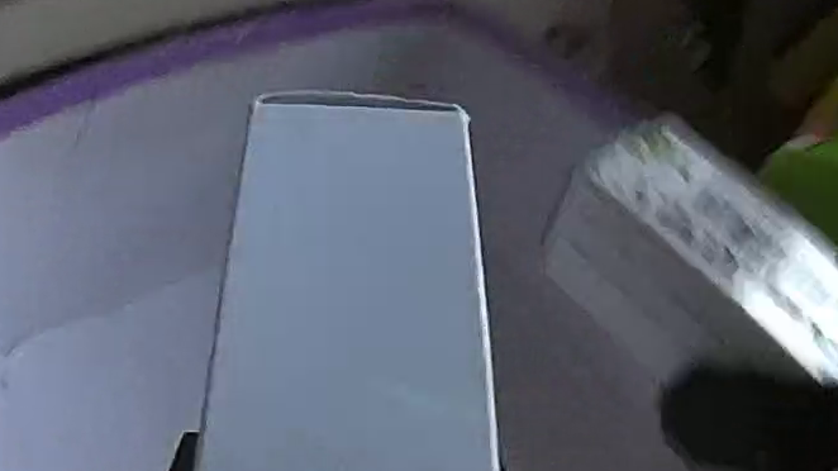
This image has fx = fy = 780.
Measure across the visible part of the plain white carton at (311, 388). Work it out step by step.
True size: about 3.5 cm
Edge pixels: (208, 388), (493, 388)
Apparent size = 493 - 208 = 285 px
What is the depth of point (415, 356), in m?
0.10
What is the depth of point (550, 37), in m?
0.49
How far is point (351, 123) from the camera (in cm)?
12.1
